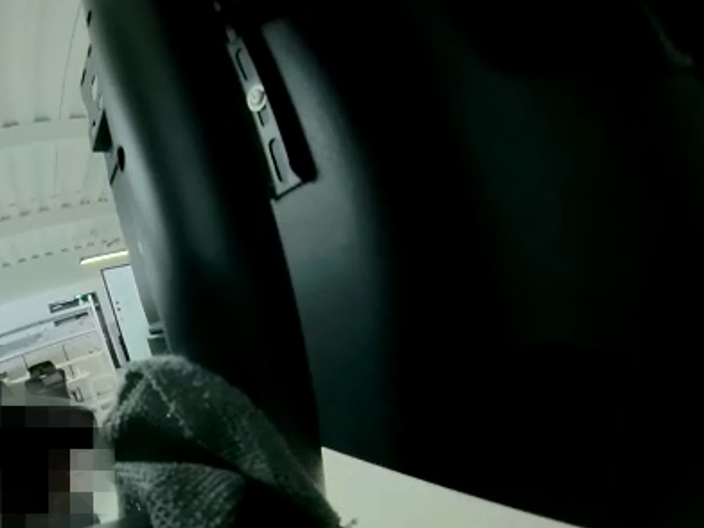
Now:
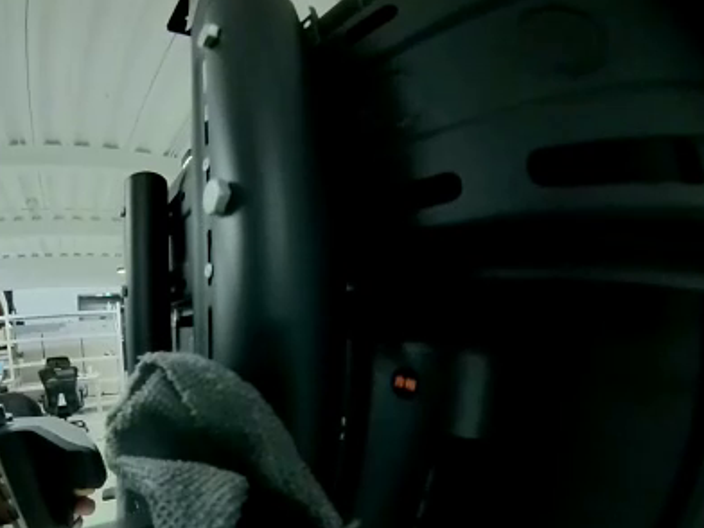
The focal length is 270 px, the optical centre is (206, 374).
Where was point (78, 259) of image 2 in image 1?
[38, 261]
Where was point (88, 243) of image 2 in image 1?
[44, 240]
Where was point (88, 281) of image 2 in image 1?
[55, 283]
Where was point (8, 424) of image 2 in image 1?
moved
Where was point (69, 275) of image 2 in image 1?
[33, 282]
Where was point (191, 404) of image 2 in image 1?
moved
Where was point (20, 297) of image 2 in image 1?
out of view
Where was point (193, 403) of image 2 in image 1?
moved
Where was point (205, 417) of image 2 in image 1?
moved
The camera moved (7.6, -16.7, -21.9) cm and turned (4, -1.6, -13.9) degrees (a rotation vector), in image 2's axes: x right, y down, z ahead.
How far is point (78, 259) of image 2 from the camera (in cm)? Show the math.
In image 1: (38, 261)
Lens distortion: too large to triangulate
Depth ≈ 446.5 cm
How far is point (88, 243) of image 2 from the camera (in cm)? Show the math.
In image 1: (44, 240)
Lens distortion: too large to triangulate
Depth ≈ 390.2 cm
